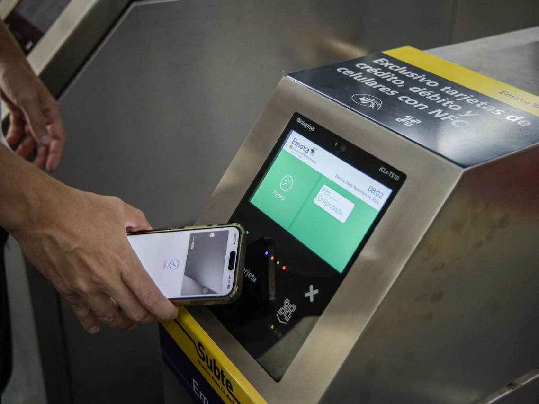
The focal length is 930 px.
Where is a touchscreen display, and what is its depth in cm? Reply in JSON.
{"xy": [302, 237], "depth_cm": 90.3}
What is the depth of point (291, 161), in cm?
93.5
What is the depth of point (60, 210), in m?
0.910
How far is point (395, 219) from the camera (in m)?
0.822
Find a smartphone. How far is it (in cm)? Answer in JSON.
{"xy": [193, 261], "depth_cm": 91.8}
